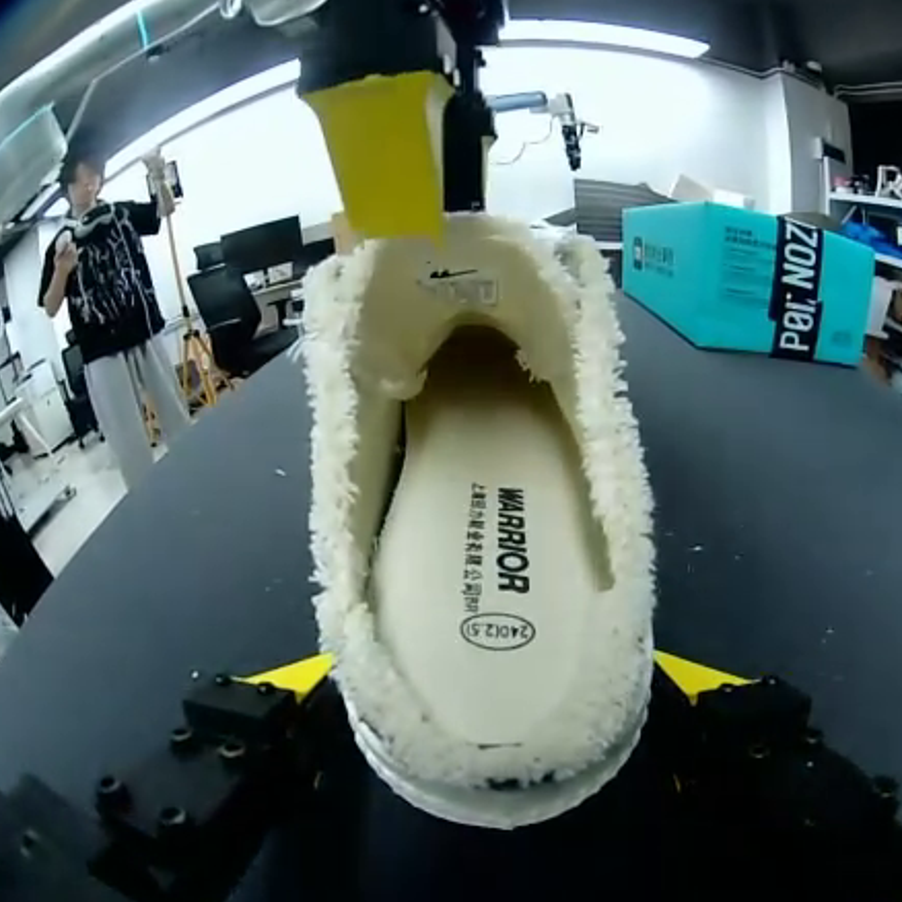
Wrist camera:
Q: Determine the physical width of the shoe. Use cm.
A: 6.8
Q: If I'm looking through this camera, how far away is the insole (cm)?
A: 10.6
Q: Could you figure out which of the tongue and the shoe is farther away?
A: tongue
